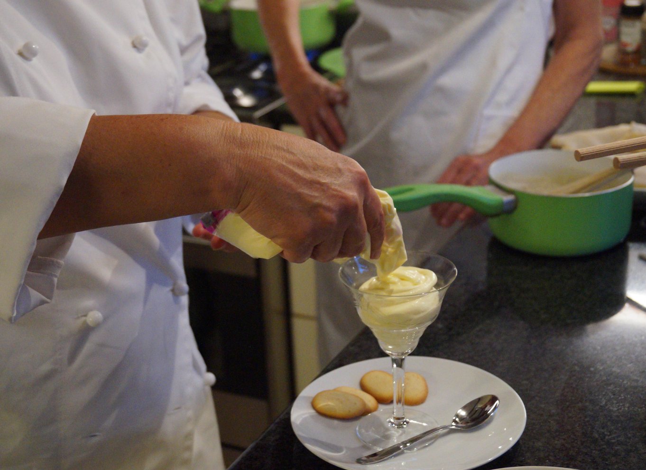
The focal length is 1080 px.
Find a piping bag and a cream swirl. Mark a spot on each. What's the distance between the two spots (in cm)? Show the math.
Piping bag: at (270, 249), depth: about 91.8 cm
Cream swirl: at (400, 299), depth: about 93.6 cm
Offset in the image plane: about 12.0 cm
Depth offset = 93.6 - 91.8 = 1.8 cm
Straight-line distance = sqrt(offset in the image plane^2 + depth offset^2) = sqrt(12.0^2 + 1.8^2) = 12.1 cm
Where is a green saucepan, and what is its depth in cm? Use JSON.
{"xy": [535, 203], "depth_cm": 122.3}
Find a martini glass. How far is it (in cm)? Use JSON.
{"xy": [397, 339], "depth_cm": 95.2}
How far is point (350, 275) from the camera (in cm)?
100.5
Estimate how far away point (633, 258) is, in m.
1.250
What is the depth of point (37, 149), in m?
0.830
